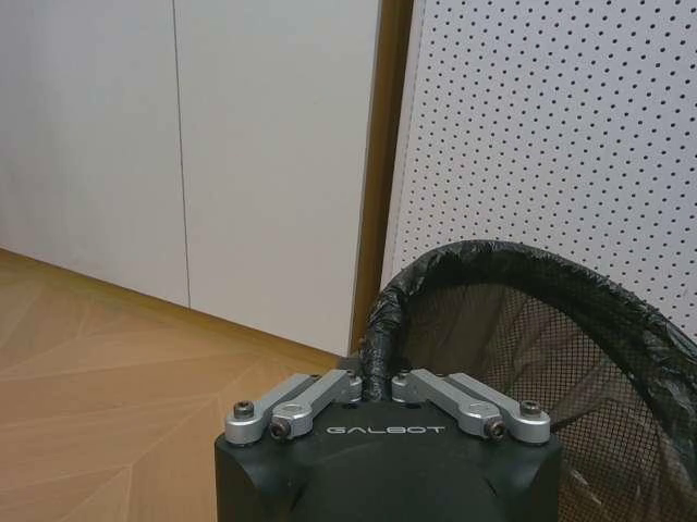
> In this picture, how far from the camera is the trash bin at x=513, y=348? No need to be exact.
~29 centimetres
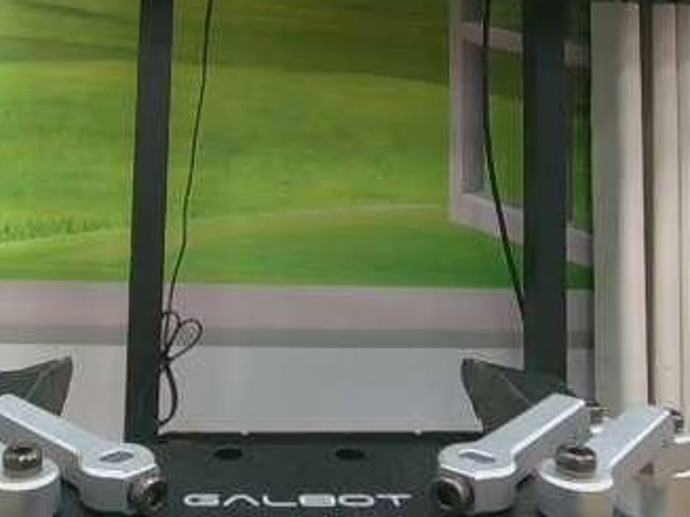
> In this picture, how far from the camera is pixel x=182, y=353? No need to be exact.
~112 centimetres
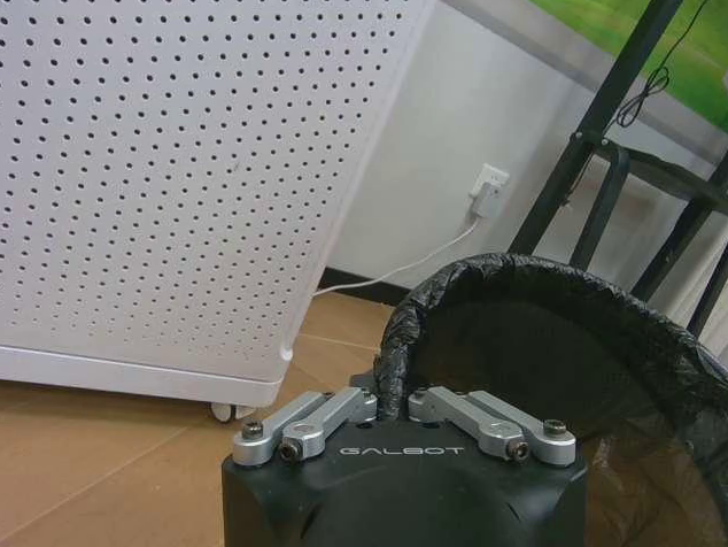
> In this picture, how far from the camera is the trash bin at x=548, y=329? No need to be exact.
~28 centimetres
